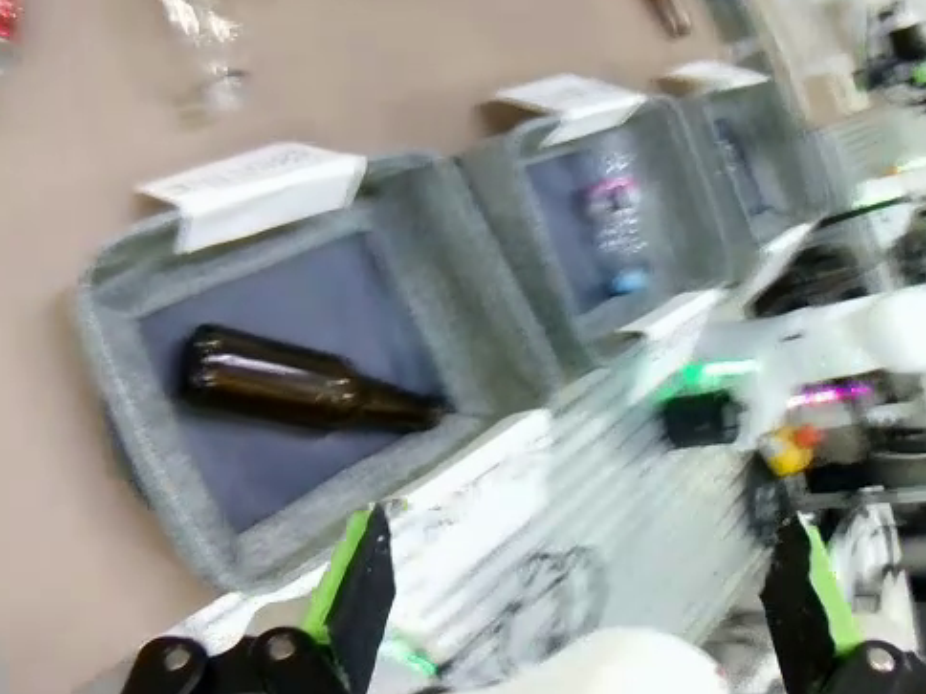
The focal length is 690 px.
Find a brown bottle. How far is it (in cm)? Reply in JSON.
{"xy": [234, 371], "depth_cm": 42.9}
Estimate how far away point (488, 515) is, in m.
0.53
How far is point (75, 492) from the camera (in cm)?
36.8
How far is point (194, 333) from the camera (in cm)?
43.3
